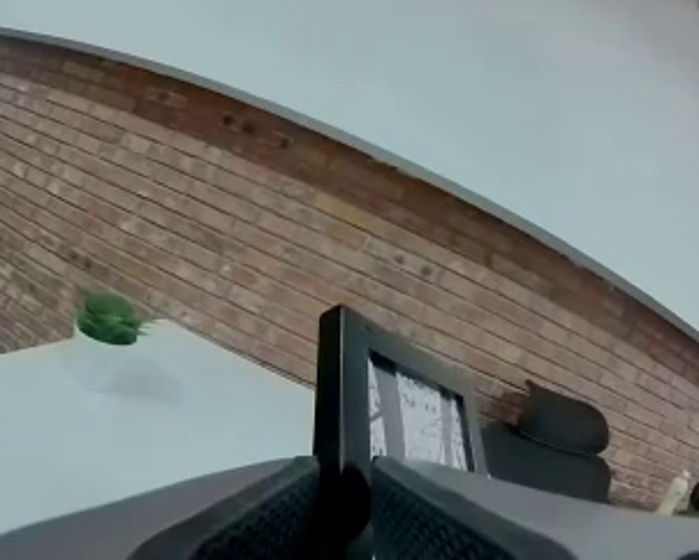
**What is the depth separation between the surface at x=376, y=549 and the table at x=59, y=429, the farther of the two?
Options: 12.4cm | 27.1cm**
27.1cm

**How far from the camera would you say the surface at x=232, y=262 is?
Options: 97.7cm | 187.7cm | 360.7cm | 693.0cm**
97.7cm

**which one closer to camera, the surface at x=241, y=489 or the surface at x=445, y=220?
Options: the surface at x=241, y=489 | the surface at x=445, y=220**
the surface at x=241, y=489

